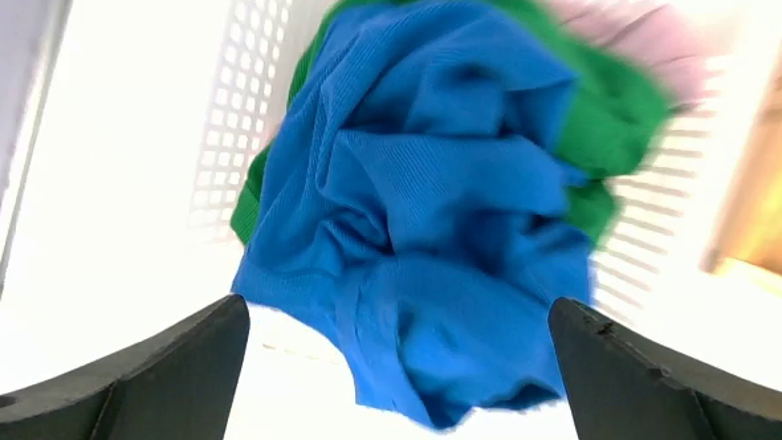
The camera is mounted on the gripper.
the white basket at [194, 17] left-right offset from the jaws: left 5.5in
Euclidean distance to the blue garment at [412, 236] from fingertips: 2.8in
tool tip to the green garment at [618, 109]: 6.6in
